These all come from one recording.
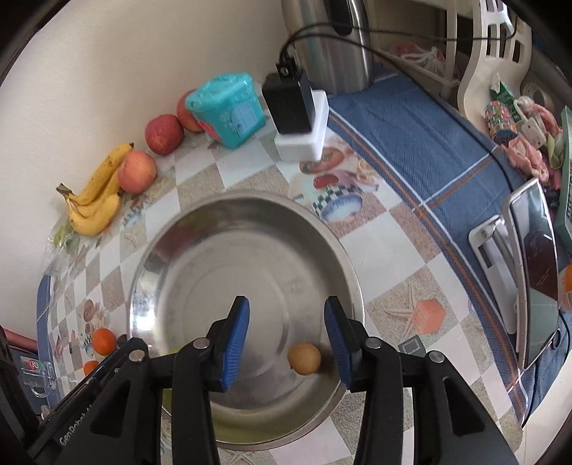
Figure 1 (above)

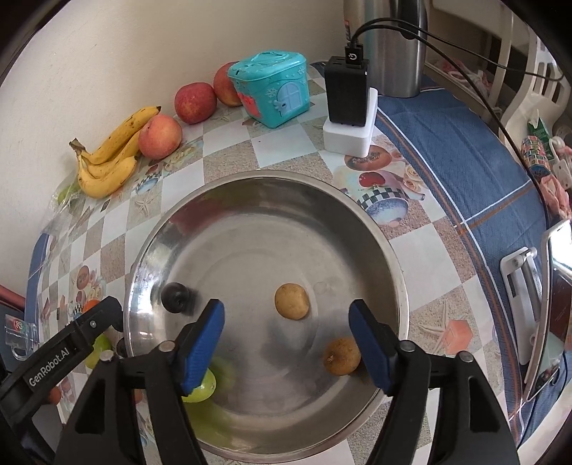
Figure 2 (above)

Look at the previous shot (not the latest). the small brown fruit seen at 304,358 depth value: 14.1 cm
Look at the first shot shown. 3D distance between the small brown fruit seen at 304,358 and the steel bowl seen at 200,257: 15.1 cm
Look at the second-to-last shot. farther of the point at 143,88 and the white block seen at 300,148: the point at 143,88
